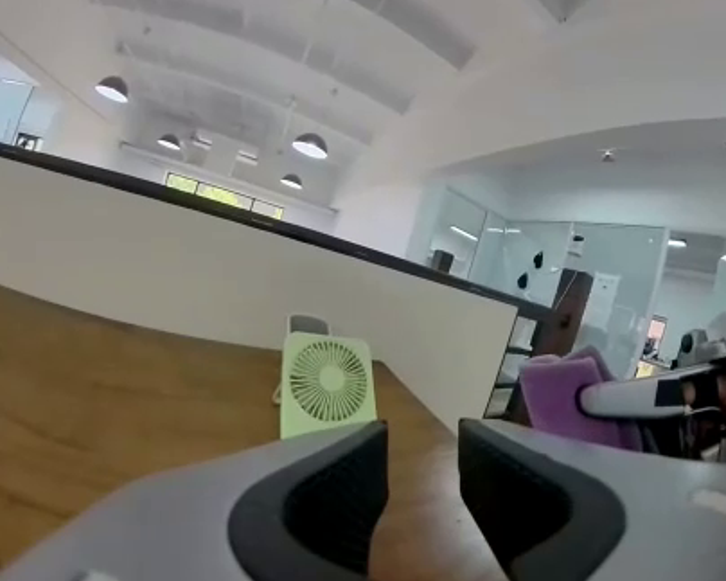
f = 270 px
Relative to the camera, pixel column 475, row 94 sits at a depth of 2.44 m.
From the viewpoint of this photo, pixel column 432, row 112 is 3.24 m away.
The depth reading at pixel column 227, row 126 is 5.09 m.
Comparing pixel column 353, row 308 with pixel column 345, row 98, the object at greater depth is pixel column 345, row 98.
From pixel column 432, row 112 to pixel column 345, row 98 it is 1.64 m.
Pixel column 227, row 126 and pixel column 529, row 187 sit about 5.90 m from each other.
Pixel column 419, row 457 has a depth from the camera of 0.36 m.
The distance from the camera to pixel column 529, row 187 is 3.48 m.
